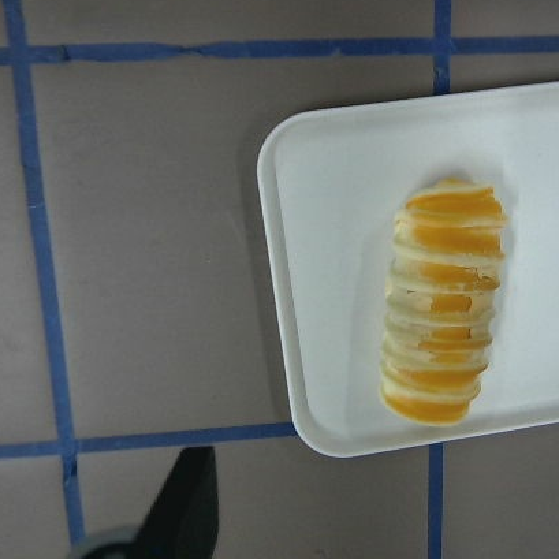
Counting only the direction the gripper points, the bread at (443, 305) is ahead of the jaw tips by 0.203 m.
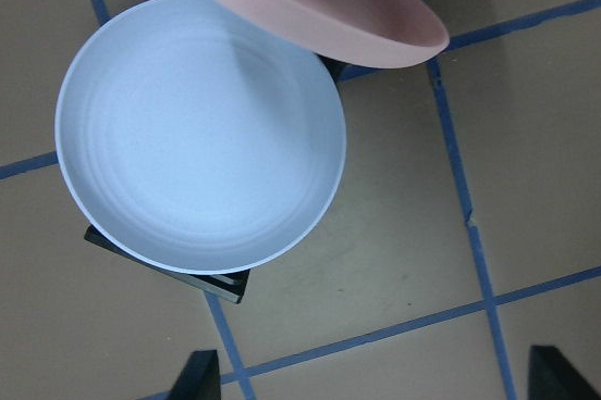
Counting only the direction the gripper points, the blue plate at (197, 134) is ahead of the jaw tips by 0.243 m.
